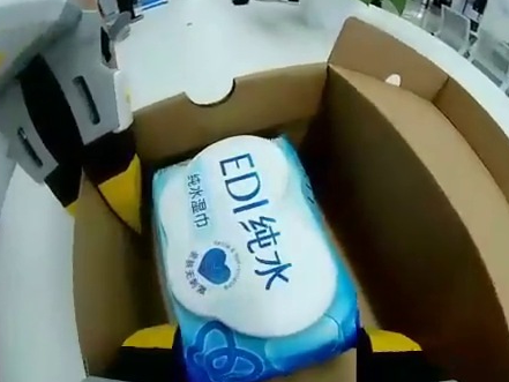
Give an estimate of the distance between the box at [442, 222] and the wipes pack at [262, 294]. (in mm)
Around 85 mm, point to point.

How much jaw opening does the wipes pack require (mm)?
About 76 mm across.

